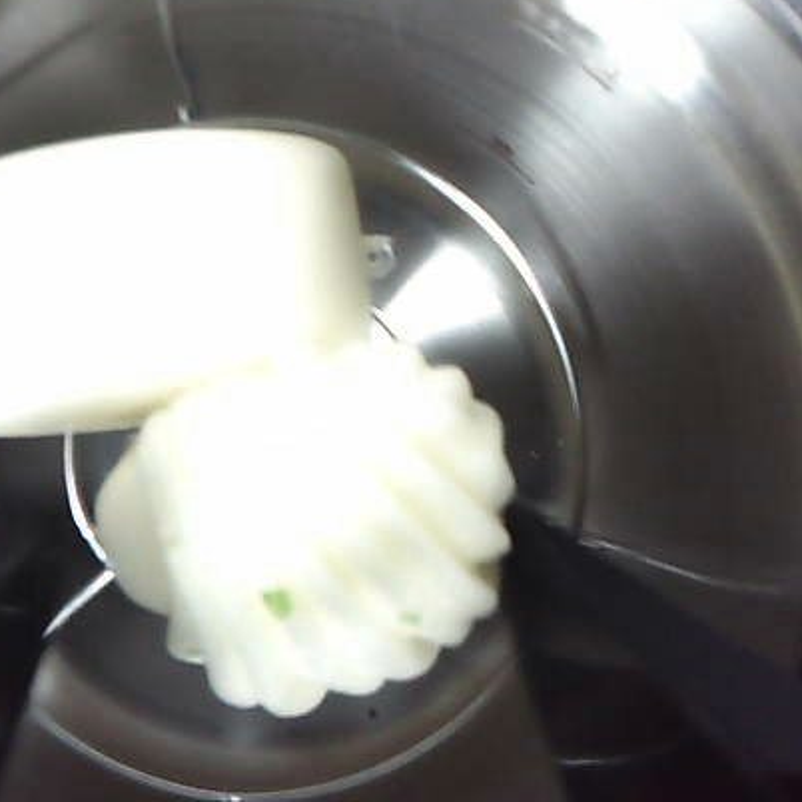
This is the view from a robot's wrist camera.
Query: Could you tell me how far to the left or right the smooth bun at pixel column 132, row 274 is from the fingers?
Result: 0.7in left.
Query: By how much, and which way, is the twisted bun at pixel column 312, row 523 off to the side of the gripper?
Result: From here, 0.1in right.
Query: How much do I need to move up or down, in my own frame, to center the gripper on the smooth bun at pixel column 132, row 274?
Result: Approximately 1.5in up.
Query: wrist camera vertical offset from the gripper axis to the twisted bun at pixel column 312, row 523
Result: Should be 0.7in up.
